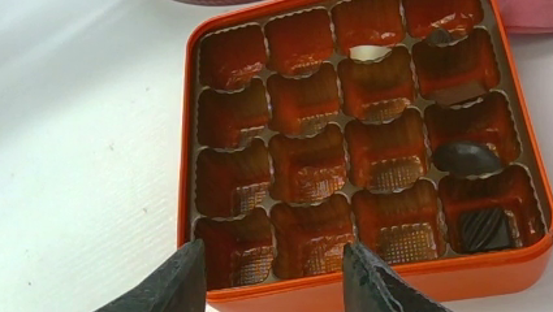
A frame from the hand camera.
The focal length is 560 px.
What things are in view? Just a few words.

orange box, divided tray, chocolates, gripper fingers

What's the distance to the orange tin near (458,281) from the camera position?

approximately 260 millimetres

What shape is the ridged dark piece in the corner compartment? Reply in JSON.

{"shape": "square"}

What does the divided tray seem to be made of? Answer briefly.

thin brown plastic

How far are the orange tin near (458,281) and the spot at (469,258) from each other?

approximately 22 millimetres

